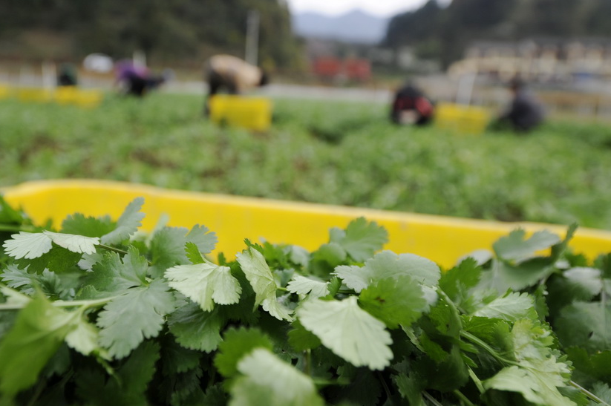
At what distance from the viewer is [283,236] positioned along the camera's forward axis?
1.91m

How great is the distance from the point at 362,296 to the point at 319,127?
6814 mm

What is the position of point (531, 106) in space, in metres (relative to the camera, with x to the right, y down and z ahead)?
(4.43, -1.94, 8.97)

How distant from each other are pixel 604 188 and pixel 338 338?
5333 millimetres

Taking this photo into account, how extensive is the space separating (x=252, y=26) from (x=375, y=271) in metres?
36.5

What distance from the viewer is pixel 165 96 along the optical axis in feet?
38.3

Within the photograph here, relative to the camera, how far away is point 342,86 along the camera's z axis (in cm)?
4092

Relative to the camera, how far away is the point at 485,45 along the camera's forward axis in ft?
198

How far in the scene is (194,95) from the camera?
13544mm

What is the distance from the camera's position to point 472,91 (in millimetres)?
18386

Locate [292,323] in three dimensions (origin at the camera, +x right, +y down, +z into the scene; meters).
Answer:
(-0.03, 0.20, 0.73)

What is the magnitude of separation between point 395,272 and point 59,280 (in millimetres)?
619

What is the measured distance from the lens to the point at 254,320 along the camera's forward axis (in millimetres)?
771

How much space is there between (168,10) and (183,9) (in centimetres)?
247

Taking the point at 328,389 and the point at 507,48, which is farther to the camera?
the point at 507,48

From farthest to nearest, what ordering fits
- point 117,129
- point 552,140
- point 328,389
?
point 552,140, point 117,129, point 328,389

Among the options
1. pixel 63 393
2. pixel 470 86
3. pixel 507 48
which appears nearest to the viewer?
pixel 63 393

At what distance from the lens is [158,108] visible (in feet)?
25.1

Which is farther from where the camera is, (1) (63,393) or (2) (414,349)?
(2) (414,349)

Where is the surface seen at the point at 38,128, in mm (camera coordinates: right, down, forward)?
(-3726, -1042, 5618)

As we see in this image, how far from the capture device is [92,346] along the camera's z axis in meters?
0.59

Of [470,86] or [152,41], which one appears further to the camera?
[152,41]

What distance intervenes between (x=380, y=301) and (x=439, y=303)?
0.14 metres
